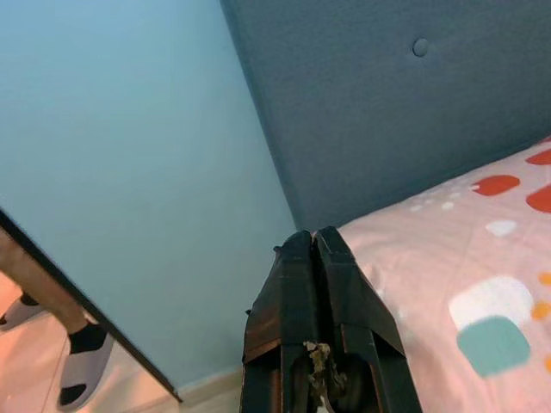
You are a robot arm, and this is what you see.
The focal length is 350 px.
depth from camera for the spot at pixel (x=539, y=158) Along the camera's viewing axis, the spot at pixel (x=539, y=158) is 16.8 inches out.
depth of the spot at pixel (x=478, y=308) The spot at pixel (x=478, y=308) is at a depth of 12.0 inches.
Of the two, the spot at pixel (x=305, y=271) and the spot at pixel (x=485, y=31), which is closest to the camera? In this photo, of the spot at pixel (x=305, y=271) and the spot at pixel (x=485, y=31), the one closer to the camera is the spot at pixel (x=305, y=271).
Check whether the spot at pixel (x=22, y=40) lies at a greater depth than the spot at pixel (x=523, y=295). Yes or no? yes
Compute the depth of the spot at pixel (x=397, y=67) in camera coordinates. The spot at pixel (x=397, y=67) lies at roughly 18.7 inches from the camera.
Using depth, how far is the spot at pixel (x=485, y=31) from the spot at pixel (x=22, y=40)? The Euclidean distance from the spot at pixel (x=485, y=31) to the spot at pixel (x=22, y=40) measures 23.8 inches.
Report the point-to-point distance between the spot at pixel (x=539, y=158) and the spot at pixel (x=305, y=271). The Euclidean distance from the spot at pixel (x=539, y=158) to the spot at pixel (x=305, y=271) measures 18.9 inches.
